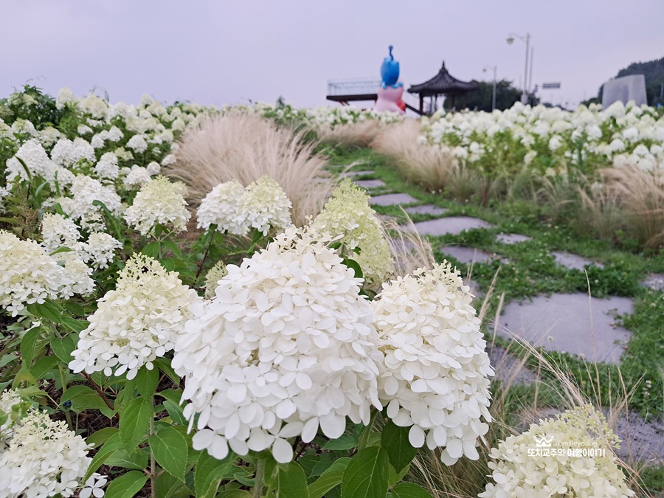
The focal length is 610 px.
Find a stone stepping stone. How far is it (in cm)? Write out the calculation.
Position in the image: (571, 324)
Edges: (500, 317), (630, 332)
Size in the image = sqrt((630 - 500)^2 + (332 - 317)^2) = 131 px
Physical size ≈ 53.8 cm
Distance = focal length * physical size / size in the image = 610 * 53.8 / 131 = 250.5 cm
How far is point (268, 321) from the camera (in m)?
1.172
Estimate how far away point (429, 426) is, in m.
1.209
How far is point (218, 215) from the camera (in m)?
1.987
